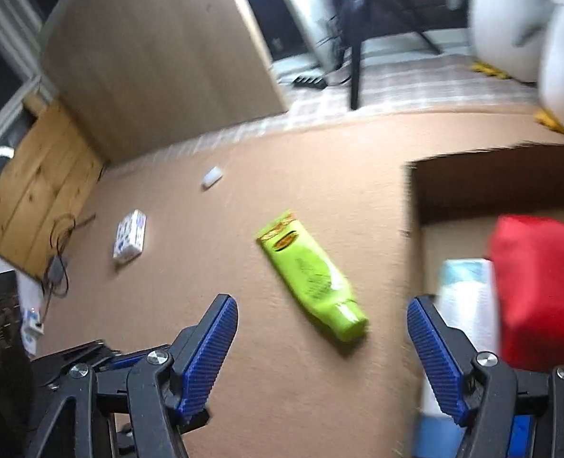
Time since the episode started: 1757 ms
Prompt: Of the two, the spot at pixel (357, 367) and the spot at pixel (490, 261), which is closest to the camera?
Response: The spot at pixel (490, 261).

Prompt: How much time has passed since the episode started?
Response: 1757 ms have passed since the episode started.

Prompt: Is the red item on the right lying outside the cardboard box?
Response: No, the red item is inside the box.

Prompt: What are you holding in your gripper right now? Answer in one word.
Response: Nothing

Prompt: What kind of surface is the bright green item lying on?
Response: A plain brown tabletop.

